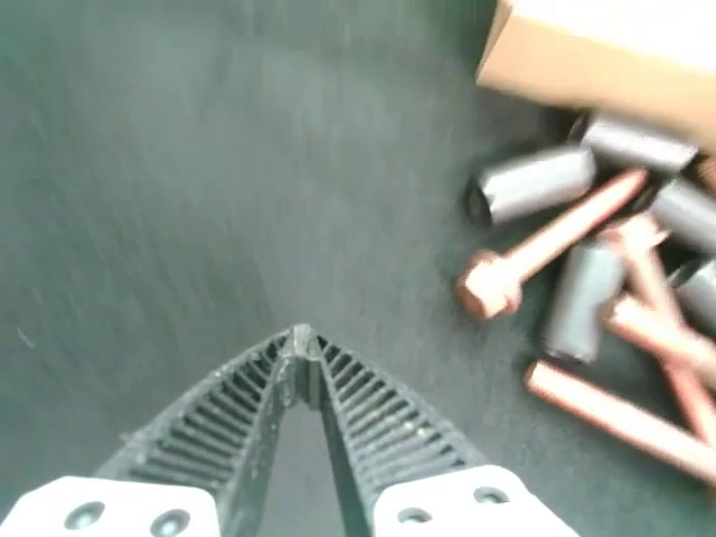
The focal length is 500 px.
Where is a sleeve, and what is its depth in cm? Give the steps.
Location: (536, 185)
Edge pixels: (467, 202), (594, 164)
Apparent size = √((594 - 467)² + (202 - 164)²) = 133 px
Physical size ≈ 4.1 cm
Distance from the camera = focal length × physical size / apparent size = 500 × 4.1 / 133 = 15.4 cm
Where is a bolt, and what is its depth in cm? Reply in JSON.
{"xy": [543, 250], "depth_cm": 15.4}
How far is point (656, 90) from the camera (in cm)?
15.8
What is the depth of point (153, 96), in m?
0.163
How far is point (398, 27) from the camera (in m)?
0.171
